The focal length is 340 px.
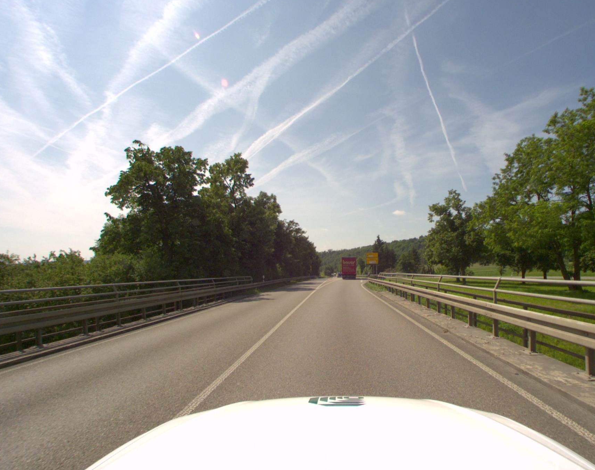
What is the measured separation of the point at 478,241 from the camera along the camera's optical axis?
4148 centimetres

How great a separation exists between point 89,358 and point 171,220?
61.0 feet

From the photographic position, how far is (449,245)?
4411 cm

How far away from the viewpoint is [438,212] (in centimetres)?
4415

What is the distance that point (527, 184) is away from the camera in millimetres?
26889

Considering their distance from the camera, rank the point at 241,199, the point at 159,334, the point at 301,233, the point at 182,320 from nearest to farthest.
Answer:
the point at 159,334
the point at 182,320
the point at 241,199
the point at 301,233

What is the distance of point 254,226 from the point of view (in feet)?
102

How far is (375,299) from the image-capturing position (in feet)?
56.2

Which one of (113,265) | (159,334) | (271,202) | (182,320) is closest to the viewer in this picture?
(159,334)

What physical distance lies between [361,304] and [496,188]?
23059 millimetres

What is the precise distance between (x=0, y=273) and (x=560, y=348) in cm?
1970

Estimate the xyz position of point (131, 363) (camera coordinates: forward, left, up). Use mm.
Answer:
(5985, 2854, -2200)

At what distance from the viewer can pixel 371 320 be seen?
9.76 meters

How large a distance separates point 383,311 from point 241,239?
21.0 metres

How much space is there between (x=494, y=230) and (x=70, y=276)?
33.0m

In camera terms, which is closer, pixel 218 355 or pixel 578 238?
pixel 218 355

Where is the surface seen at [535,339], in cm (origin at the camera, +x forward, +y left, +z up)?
(533, -413, -177)

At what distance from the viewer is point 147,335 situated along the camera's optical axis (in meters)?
8.98

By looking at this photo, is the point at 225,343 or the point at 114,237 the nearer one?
the point at 225,343

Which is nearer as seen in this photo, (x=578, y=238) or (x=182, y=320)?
(x=182, y=320)

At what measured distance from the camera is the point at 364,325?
352 inches

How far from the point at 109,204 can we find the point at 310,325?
2166 centimetres

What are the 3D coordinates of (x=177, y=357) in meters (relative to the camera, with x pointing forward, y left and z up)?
(6.19, 2.15, -2.20)
